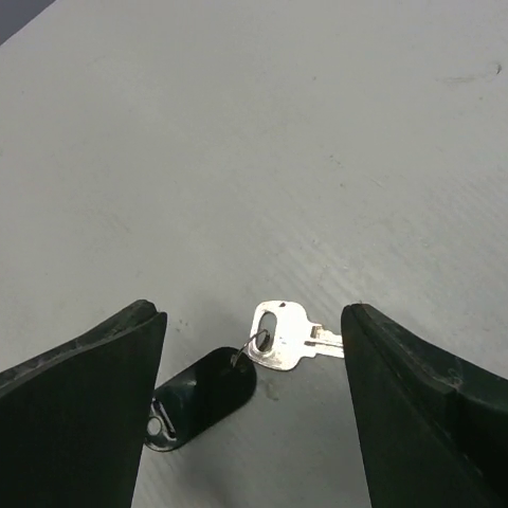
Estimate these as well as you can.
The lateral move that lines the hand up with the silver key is 1.7 centimetres right.
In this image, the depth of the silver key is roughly 16.2 centimetres.
